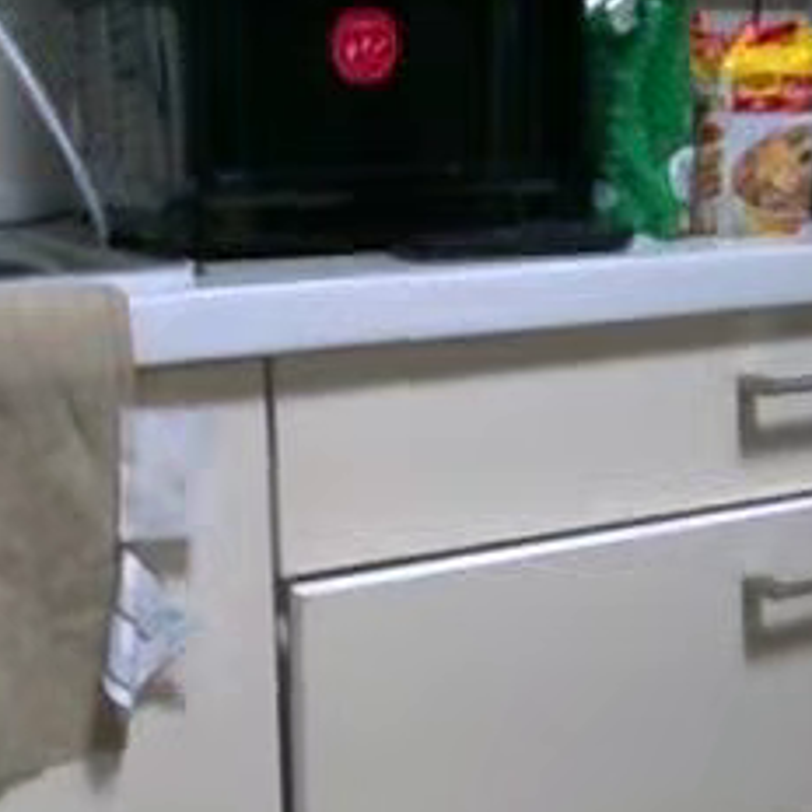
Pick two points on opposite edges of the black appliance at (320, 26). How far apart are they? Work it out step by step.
Actual size ≈ 34.6 cm
Endpoints: (82, 26), (582, 26)
Size in the image = 582 - 82 = 500 px
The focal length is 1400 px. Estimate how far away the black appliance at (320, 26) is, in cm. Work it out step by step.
Distance from the camera = focal length * actual size / size in the image = 1400 * 34.6 / 500 = 96.9 cm
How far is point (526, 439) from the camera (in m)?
0.84
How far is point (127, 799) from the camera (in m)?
0.81
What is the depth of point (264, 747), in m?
0.83
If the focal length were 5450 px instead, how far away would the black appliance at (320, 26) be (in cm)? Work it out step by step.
Distance from the camera = focal length * actual size / size in the image = 5450 * 34.6 / 500 = 377.1 cm
